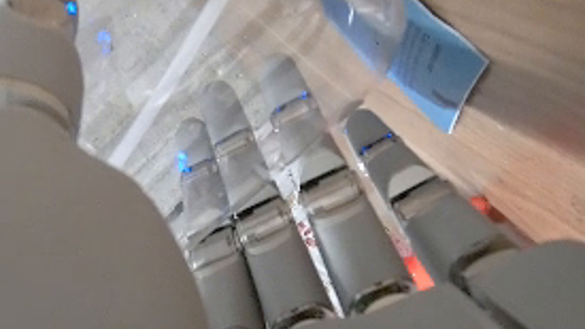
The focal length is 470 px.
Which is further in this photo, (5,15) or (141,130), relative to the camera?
(141,130)

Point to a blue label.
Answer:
[411, 41]

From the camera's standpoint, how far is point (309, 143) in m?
0.131

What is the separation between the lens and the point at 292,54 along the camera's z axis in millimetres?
130

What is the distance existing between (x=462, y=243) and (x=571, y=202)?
0.297 ft

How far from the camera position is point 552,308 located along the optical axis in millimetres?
69

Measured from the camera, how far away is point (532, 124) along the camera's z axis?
0.162 m

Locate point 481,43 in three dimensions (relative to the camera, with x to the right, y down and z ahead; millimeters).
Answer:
(54, -32, 155)

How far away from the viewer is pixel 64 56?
89 mm

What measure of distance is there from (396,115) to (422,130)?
25 mm

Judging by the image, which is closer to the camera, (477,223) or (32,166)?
(32,166)

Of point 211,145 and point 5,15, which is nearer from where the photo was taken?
point 5,15

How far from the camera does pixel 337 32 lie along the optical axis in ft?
0.432

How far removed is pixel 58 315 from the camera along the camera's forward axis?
0.047 metres

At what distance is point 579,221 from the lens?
7.17 inches

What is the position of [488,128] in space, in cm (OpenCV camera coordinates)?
(6.9, -1.1, 19.1)
